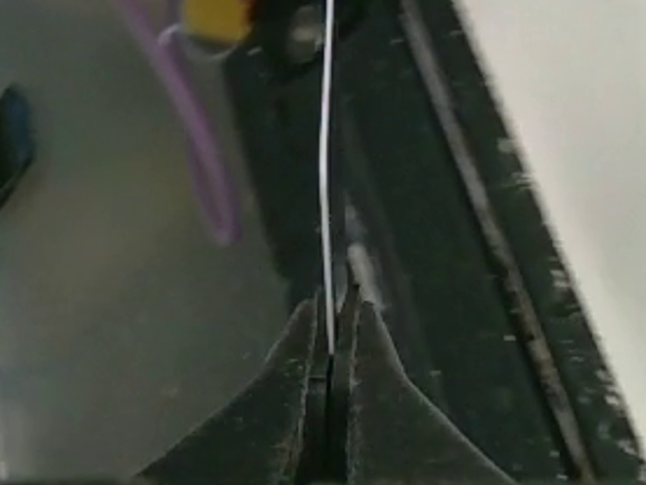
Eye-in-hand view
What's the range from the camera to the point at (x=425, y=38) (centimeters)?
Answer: Roughly 40.8 cm
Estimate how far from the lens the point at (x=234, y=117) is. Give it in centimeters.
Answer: Roughly 51.6 cm
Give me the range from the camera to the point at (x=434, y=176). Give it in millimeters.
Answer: Roughly 398 mm
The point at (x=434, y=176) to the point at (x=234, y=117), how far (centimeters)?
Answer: Roughly 15.8 cm
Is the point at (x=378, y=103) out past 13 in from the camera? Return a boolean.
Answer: True
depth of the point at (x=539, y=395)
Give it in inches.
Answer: Roughly 13.9 in
